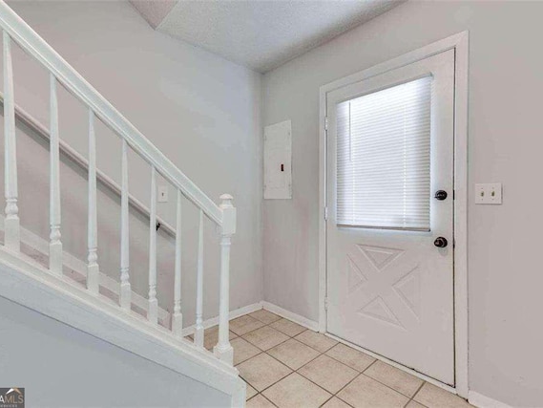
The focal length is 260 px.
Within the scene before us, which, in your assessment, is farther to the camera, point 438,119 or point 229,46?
point 229,46

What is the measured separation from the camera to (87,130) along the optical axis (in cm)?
174

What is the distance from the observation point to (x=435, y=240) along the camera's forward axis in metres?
1.60

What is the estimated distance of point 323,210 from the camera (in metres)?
2.19

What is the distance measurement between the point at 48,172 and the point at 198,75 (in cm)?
138

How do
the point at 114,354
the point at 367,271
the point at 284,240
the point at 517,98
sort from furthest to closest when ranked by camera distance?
the point at 284,240 → the point at 367,271 → the point at 517,98 → the point at 114,354

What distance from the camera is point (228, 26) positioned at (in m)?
2.01

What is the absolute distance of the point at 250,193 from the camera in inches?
105

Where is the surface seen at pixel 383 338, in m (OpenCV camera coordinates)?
(0.80, 0.96, 1.85)

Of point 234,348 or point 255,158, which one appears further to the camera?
point 255,158

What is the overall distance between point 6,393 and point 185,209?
1.48 m

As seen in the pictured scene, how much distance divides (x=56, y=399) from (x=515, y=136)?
7.62 feet

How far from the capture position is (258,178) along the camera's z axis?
9.00ft

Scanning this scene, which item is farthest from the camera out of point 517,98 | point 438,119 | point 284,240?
point 284,240

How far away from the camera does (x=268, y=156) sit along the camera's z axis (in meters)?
2.70

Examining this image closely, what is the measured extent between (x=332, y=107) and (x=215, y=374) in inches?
78.7

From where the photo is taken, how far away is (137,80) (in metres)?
1.95

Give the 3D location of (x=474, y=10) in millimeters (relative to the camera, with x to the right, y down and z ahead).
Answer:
(1136, -1084, 1451)

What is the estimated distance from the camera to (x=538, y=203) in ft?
4.24

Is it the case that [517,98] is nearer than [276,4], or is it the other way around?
[517,98]

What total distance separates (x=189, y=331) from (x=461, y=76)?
2.64 metres

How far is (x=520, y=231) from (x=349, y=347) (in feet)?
4.47

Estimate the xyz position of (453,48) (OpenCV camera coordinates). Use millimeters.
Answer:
(1069, -914, 1522)
